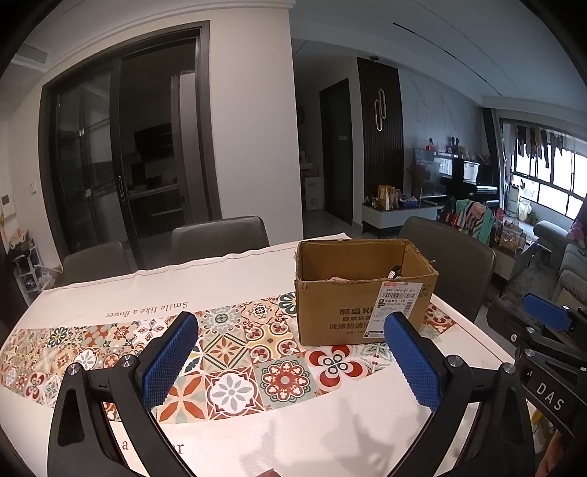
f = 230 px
Question: Give me the depth of the surface at [160, 216]. Use meters. Answer in JSON.
Answer: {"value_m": 3.05}

Question: Between the patterned tablecloth at [234, 374] and the surface at [354, 208], which is further from where the shot was taken? Answer in JSON.
Answer: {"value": "surface at [354, 208]"}

Question: Give me the range from the camera to the surface at [280, 178]. Use meters. Answer in JSON.
Answer: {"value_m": 1.53}

Question: What's the depth to the surface at [376, 79] in meters? Answer in JSON.
Answer: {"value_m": 2.05}

Question: Find how much deeper the surface at [333, 227] is than the surface at [239, 255] in this image. Use meters. Answer in JSON.
Answer: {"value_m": 2.35}

